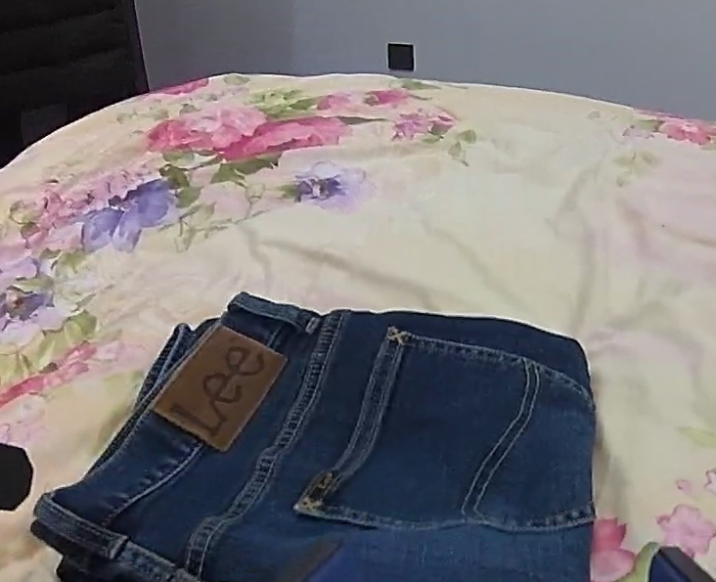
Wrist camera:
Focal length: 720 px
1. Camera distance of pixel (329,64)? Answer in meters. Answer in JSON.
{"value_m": 2.331}
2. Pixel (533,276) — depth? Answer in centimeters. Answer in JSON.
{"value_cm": 54.4}
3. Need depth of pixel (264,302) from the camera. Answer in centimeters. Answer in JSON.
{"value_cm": 46.2}
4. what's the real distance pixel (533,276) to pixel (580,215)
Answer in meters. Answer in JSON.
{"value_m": 0.102}
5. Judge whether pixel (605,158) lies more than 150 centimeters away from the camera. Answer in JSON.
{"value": false}
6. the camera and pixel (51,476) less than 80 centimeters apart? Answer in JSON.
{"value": true}
